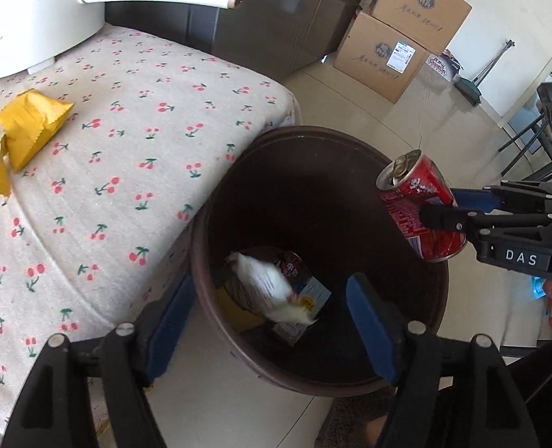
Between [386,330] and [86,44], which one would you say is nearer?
[386,330]

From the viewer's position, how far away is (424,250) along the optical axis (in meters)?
0.182

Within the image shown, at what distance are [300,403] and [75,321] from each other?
42.7 centimetres

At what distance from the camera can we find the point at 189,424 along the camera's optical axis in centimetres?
31.6

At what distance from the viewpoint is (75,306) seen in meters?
0.100

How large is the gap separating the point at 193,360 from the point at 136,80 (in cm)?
41.1

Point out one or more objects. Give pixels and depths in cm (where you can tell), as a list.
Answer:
- white electric pot (30, 20)
- red cartoon drink can (419, 204): 16.6 cm
- yellow wrapper (30, 129)
- cherry-print cloth (114, 158): 15.0 cm
- blurred white wrapper (268, 287)
- dark brown round bin (214, 208): 18.7 cm

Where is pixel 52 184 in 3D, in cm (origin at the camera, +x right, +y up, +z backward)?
(-15.4, 2.5, -12.6)

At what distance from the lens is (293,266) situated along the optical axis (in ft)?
1.442

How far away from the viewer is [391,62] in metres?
0.805

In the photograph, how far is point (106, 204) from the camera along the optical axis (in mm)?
133

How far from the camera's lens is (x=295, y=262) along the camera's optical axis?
44.4 cm

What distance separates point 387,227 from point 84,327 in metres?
0.329

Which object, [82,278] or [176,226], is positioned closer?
[82,278]

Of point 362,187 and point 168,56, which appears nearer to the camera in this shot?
point 168,56

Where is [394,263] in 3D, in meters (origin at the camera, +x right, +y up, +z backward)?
(0.158, -0.053, -0.313)

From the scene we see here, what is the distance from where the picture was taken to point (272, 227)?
410 millimetres

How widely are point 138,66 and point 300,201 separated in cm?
27.1
